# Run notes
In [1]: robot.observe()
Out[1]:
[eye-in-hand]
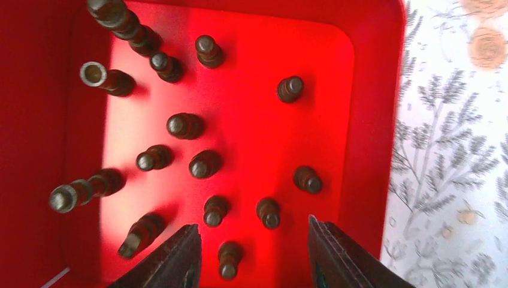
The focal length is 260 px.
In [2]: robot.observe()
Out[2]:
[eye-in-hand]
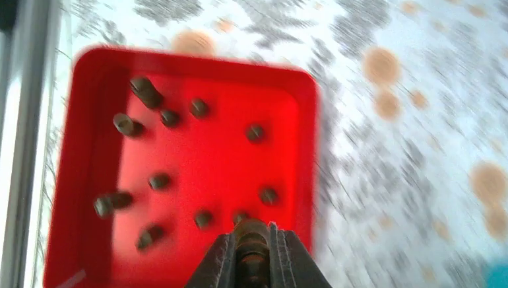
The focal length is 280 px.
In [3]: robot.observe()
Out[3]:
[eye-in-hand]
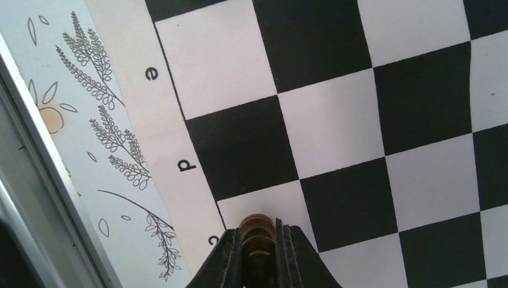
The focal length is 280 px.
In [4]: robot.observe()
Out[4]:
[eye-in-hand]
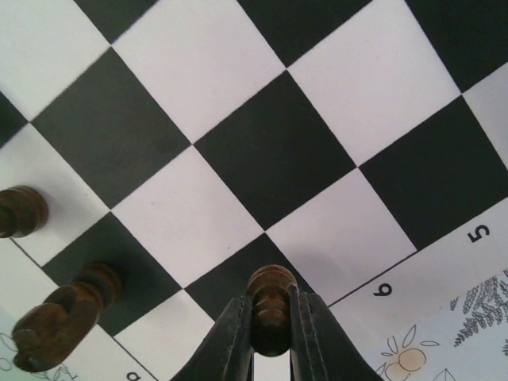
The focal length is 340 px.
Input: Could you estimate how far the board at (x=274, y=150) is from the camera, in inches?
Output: 4.2
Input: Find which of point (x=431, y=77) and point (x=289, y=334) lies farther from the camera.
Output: point (x=431, y=77)
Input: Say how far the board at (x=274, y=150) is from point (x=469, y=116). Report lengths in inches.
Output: 2.4
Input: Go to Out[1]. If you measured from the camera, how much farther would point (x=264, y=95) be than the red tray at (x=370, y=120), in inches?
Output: 1.1
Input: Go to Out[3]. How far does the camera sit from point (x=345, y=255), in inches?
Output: 4.9
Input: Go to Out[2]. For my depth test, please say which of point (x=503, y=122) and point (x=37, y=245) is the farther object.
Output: point (x=503, y=122)
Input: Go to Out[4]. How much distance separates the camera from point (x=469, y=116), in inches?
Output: 3.9
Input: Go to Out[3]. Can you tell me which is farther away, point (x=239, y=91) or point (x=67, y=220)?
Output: point (x=67, y=220)
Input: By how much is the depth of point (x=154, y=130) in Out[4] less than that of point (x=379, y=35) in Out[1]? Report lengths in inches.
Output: 1.1
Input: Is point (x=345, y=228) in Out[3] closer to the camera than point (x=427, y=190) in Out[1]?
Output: Yes
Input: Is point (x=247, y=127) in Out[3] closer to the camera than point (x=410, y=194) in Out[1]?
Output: Yes
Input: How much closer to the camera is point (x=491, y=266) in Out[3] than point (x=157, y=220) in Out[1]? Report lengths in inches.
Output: 1.5
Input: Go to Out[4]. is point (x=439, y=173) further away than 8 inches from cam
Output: No
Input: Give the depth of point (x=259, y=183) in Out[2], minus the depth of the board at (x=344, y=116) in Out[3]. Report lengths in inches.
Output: 6.1
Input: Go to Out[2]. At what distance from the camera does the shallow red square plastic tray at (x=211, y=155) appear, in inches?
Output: 10.2
